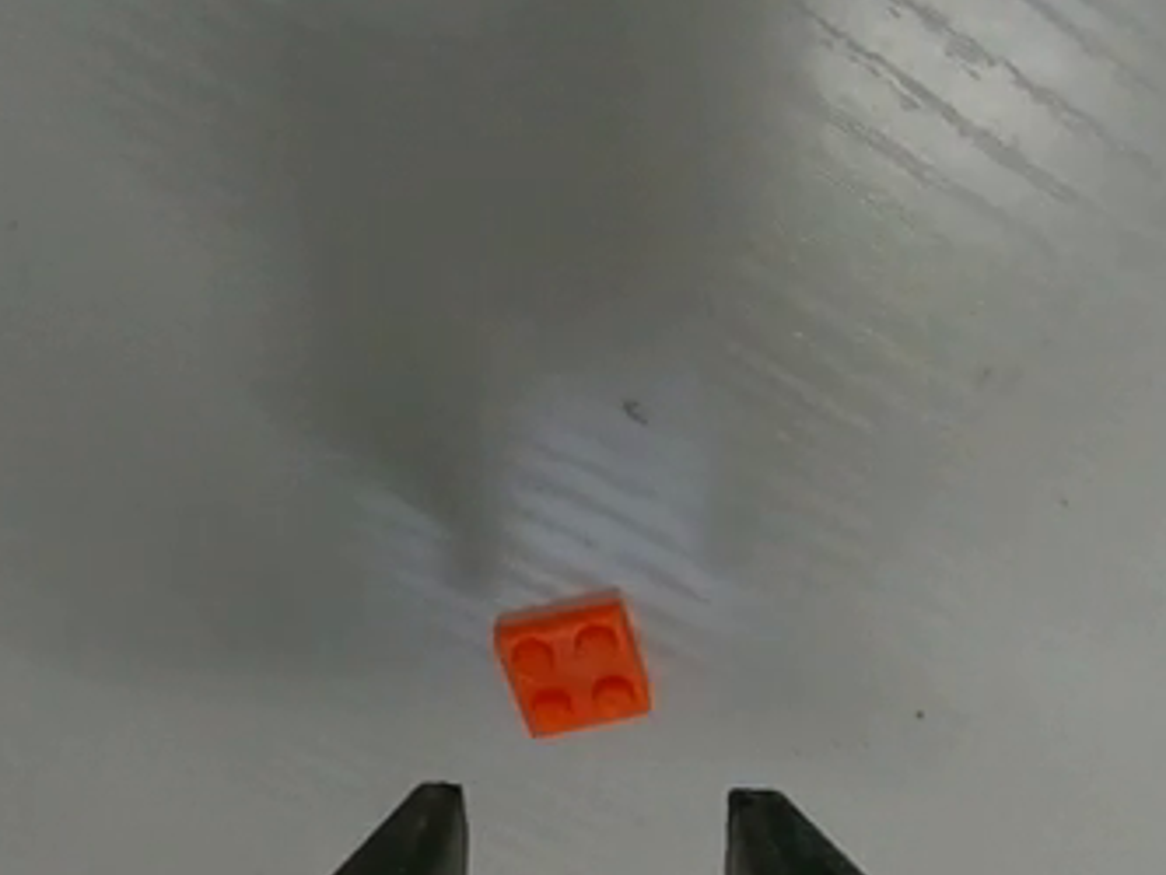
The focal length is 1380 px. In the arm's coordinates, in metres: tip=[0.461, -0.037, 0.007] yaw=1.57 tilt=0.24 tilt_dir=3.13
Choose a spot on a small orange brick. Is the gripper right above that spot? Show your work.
Small orange brick: at (572, 659)
Where the gripper would land: (591, 673)
Offset right in the image ~ -0.002 m
Offset up in the image ~ 0.002 m
Image right, in the arm's axes = (cos(yaw), sin(yaw)) = (cos(1.57), sin(1.57)) = (0.001, 1.000)
Image up, in the arm's axes = (-sin(yaw), cos(yaw)) = (-1.000, 0.001)
Move = offset right * image right + offset up * image up = -0.002 * (0.001, 1.000) + 0.002 * (-1.000, 0.001) = (-0.002, -0.002) m
New position = tip + move = (0.461, -0.037) + (-0.002, -0.002) = (0.459, -0.039) m
Length of the move = sqrt((-0.002)**2 + (-0.002)**2) = 0.003 m
Lined up (within 0.02 m)? 0.003 < 0.02, so yes
